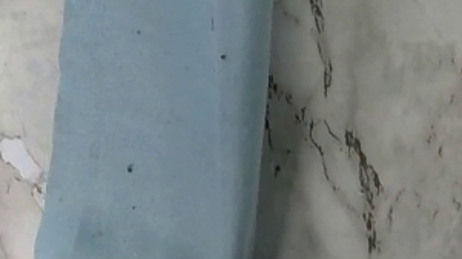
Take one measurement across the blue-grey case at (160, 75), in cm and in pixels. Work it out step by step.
Real span ≈ 4.9 cm
Edges: (60, 65), (266, 87)
Apparent span = √((266 - 60)² + (87 - 65)²) = 207 px
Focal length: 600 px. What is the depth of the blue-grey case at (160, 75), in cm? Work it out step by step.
Depth = focal length · real span / apparent span = 600 · 4.9 / 207 = 14.2 cm
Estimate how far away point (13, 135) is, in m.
0.149
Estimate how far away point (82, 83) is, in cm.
14.2
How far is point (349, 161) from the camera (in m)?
0.142
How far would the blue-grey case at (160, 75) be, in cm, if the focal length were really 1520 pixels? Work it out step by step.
Depth = focal length · real span / apparent span = 1520 · 4.9 / 207 = 36.0 cm
